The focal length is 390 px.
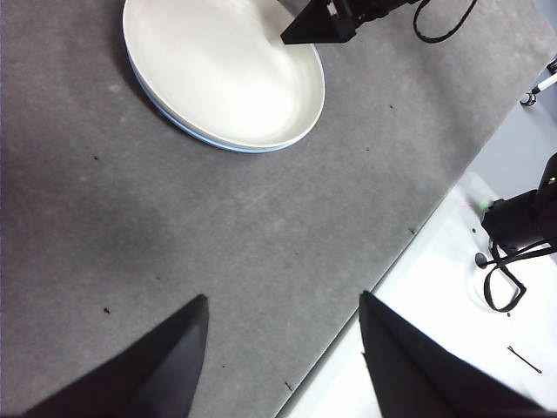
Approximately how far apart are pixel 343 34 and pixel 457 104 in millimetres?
243

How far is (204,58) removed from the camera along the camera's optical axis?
1.297ft

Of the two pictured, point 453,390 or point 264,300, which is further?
point 264,300

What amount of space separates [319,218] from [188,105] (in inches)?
6.56

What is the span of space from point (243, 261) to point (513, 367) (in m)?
0.34

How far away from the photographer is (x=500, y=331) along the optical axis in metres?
0.46

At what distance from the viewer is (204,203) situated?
0.35 m

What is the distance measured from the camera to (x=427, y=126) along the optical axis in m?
0.52

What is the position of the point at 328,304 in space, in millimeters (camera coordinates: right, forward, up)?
(41, 374, -90)

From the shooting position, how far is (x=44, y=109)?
0.32 metres

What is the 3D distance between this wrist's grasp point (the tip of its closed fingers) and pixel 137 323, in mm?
216

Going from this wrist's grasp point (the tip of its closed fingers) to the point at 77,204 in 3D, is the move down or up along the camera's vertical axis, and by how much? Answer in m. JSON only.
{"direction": "up", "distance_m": 0.034}

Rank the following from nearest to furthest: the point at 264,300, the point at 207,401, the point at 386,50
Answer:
the point at 207,401, the point at 264,300, the point at 386,50

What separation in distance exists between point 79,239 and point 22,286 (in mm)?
48

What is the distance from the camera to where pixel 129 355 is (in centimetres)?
8.5

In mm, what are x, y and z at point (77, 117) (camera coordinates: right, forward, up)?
(-170, 325, 75)

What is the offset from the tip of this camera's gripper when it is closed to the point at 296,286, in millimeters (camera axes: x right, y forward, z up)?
(9, 243, -41)

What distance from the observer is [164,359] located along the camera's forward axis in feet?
0.28

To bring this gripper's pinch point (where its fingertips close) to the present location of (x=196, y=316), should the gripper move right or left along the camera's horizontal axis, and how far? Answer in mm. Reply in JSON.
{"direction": "left", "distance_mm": 24}

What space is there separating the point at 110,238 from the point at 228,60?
8.50 inches

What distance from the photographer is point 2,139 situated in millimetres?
296

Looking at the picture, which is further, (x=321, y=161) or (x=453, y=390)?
(x=321, y=161)

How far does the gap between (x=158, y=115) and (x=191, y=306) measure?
0.937 ft

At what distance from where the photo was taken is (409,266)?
0.43 m

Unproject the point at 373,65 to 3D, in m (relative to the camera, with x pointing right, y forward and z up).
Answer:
(0.113, 0.507, 0.184)

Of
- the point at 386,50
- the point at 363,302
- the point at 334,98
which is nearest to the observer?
the point at 363,302

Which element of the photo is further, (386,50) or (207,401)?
(386,50)
